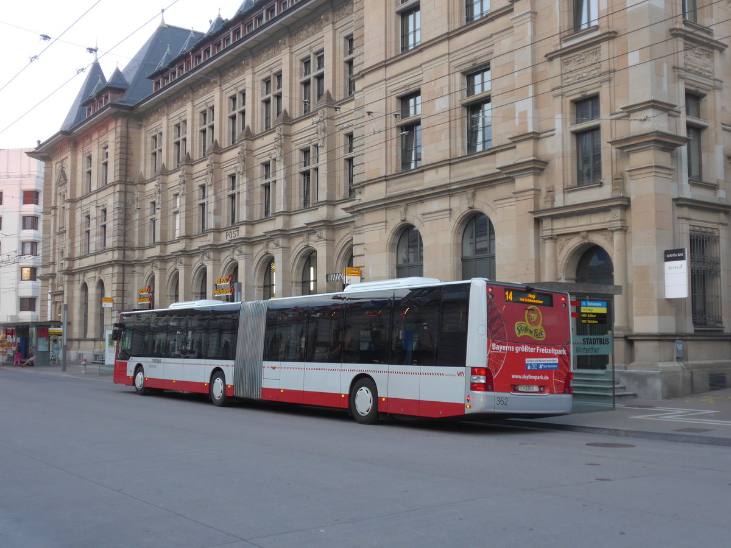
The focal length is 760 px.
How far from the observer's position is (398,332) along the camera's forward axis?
16.3m

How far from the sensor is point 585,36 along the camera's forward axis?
2277 centimetres

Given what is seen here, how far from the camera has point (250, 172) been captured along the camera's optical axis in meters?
41.0

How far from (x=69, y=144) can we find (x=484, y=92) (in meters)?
45.9

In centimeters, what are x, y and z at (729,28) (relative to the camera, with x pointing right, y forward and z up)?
(1145, 2405, 773)

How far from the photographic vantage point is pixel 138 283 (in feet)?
174

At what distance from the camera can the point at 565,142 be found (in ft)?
76.1

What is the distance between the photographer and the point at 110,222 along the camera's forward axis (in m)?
54.7

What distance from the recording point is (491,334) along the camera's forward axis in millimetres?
14539

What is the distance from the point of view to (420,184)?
28578mm

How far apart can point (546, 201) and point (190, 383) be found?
1255 cm

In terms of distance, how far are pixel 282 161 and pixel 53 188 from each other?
35.6 m

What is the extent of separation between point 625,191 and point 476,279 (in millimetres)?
8719

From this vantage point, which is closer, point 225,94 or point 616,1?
point 616,1

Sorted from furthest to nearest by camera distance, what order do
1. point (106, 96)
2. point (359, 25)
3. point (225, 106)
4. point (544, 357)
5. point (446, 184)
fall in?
point (106, 96), point (225, 106), point (359, 25), point (446, 184), point (544, 357)

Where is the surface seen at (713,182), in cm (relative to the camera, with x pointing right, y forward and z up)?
(1038, 2280, 273)

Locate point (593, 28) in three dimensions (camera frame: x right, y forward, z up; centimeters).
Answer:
(667, 2234, 718)

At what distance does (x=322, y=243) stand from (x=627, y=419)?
2068 centimetres

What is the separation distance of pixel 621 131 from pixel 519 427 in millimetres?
9752

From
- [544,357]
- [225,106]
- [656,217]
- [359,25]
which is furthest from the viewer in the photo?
[225,106]

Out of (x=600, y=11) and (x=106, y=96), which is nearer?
(x=600, y=11)

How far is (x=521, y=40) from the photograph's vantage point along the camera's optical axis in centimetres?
2448
